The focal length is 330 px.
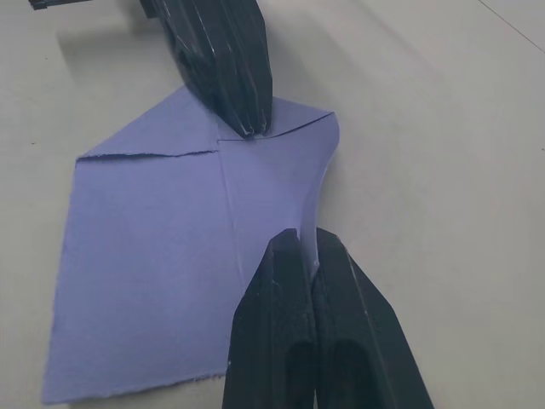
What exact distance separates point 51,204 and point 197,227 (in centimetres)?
4.8

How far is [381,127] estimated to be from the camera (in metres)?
0.153

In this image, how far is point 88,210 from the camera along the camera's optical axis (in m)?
0.104

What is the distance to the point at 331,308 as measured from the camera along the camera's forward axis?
2.47 inches

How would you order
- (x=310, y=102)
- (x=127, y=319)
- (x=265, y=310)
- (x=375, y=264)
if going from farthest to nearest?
1. (x=310, y=102)
2. (x=375, y=264)
3. (x=127, y=319)
4. (x=265, y=310)

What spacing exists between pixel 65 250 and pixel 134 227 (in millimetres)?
20

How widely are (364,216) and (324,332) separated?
71 millimetres

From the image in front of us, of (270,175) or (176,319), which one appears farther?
(270,175)

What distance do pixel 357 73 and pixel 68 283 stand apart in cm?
15.8

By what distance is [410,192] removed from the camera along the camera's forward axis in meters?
0.134

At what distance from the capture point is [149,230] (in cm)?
10.2

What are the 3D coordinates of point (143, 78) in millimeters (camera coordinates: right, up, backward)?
(-58, 55, -149)

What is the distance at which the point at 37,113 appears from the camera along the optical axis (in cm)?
13.3

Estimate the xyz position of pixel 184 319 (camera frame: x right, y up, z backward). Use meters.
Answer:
(-0.024, -0.032, -0.089)

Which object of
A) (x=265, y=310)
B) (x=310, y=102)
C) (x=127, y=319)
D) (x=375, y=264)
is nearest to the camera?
(x=265, y=310)

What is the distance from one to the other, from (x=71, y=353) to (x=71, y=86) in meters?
0.115

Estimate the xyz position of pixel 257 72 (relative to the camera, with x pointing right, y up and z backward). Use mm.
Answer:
(-6, 48, -123)

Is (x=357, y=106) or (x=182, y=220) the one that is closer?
(x=182, y=220)

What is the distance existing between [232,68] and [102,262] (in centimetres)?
7.6

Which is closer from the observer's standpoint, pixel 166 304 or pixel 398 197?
pixel 166 304

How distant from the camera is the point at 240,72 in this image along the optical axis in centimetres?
11.8

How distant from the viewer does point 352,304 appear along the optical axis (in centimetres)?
6.4

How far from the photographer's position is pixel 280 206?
11.2cm
